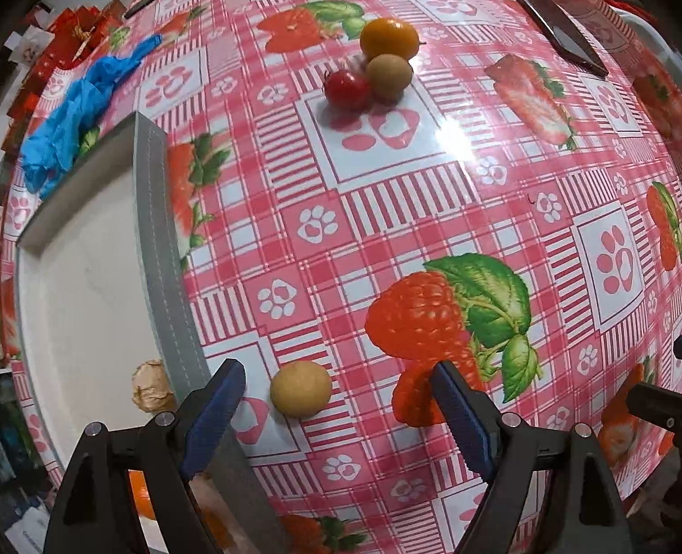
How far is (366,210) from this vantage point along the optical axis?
0.13m

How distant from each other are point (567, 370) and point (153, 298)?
21.8 centimetres

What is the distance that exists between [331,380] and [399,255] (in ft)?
0.21

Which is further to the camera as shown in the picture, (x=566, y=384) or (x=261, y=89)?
(x=261, y=89)

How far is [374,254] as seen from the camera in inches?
5.05

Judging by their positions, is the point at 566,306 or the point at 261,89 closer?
the point at 566,306

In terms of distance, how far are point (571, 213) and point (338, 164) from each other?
14.0 centimetres

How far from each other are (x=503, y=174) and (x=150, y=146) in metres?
0.20

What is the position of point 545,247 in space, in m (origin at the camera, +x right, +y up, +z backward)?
(0.111, 0.017, -0.120)

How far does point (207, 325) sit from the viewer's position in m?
0.13

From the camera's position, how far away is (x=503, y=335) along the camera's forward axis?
11.9cm

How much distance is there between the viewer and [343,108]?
13.1 cm

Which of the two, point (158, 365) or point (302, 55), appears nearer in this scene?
point (158, 365)

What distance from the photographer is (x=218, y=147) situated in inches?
5.53

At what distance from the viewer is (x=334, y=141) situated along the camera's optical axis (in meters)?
0.14

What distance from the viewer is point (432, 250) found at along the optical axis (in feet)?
0.41

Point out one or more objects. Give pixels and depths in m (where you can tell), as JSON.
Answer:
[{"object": "blue glove", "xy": [72, 115]}, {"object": "orange fruit", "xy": [389, 37]}, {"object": "brown fruit", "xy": [389, 76], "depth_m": 0.116}, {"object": "peeled fruit", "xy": [151, 387], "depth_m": 0.105}, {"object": "dark phone", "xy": [554, 28]}, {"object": "tan round fruit", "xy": [300, 388], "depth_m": 0.106}]

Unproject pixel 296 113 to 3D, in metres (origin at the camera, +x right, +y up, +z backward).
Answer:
(-0.025, 0.094, -0.138)
